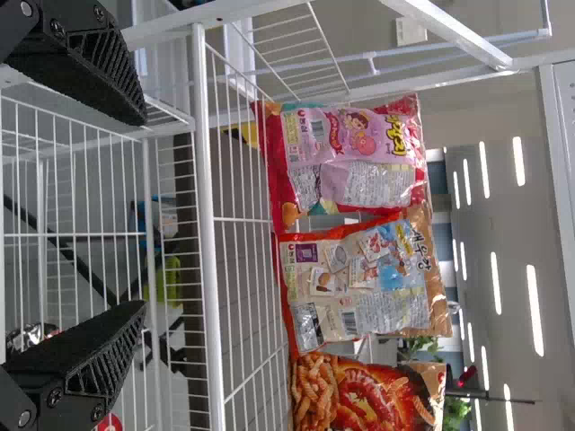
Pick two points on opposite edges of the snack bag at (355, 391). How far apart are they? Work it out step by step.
True size: about 19.8 cm
Opposite edges: (291, 391), (444, 391)
Size in the image = 444 - 291 = 153 px
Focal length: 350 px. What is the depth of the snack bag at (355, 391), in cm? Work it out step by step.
Distance from the camera = focal length * true size / size in the image = 350 * 19.8 / 153 = 45.3 cm
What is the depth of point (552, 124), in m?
0.436
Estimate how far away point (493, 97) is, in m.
1.360
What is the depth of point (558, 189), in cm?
43.1
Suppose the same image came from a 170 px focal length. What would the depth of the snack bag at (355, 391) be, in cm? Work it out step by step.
Distance from the camera = focal length * true size / size in the image = 170 * 19.8 / 153 = 22.0 cm
